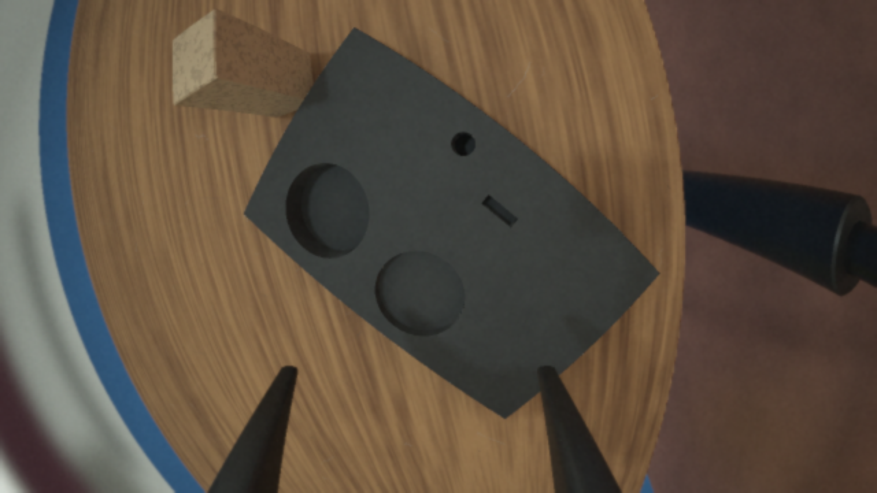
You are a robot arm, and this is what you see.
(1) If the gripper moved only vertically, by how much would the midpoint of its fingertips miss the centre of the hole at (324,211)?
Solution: 8.1 cm
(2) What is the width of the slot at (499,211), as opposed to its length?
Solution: 0.6 cm
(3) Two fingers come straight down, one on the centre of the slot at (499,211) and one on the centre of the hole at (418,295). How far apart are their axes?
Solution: 6.2 cm
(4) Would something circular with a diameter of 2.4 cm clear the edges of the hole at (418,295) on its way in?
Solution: yes
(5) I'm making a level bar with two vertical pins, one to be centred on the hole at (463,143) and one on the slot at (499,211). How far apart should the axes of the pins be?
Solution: 3.7 cm
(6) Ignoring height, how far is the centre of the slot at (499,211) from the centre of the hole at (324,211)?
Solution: 9.4 cm
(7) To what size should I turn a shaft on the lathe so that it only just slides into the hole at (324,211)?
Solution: 5.3 cm
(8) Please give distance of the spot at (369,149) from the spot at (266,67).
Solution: 7.0 cm
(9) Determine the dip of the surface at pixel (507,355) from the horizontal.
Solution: 0°
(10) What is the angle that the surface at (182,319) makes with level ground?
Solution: 0°
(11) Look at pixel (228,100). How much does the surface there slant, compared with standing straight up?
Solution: 0°
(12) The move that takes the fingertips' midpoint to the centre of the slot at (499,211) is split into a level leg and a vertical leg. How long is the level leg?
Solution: 5.8 cm
